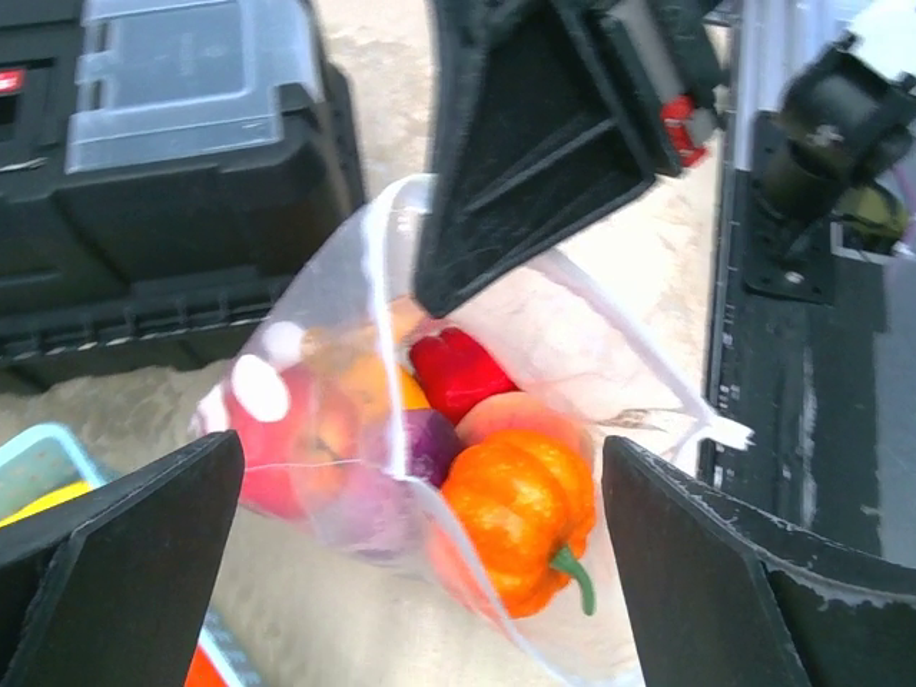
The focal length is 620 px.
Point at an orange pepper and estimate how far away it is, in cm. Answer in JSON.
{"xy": [520, 483], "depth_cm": 25.3}
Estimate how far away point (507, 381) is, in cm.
29.5
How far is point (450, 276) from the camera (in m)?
0.195
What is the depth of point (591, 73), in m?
0.162
